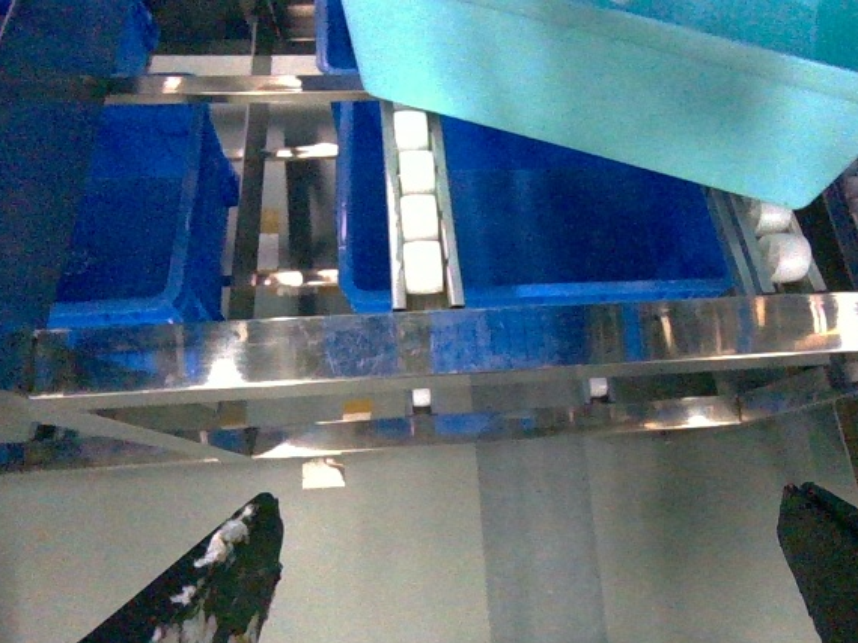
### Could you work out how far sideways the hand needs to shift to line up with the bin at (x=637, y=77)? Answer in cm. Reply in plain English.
The TCP must translate sideways to align with the bin at (x=637, y=77), by 7.7 cm to the right.

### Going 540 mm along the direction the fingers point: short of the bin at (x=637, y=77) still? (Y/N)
N

